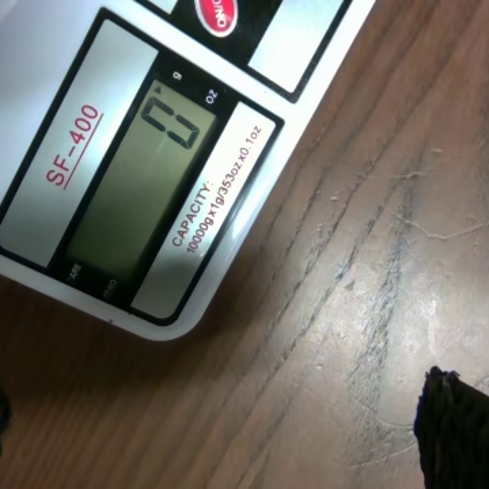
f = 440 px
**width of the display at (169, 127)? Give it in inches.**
0.8 inches

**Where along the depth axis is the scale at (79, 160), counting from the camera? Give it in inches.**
4.6 inches

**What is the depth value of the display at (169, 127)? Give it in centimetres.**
11.9 centimetres

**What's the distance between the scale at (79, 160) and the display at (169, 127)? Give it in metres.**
0.025 metres

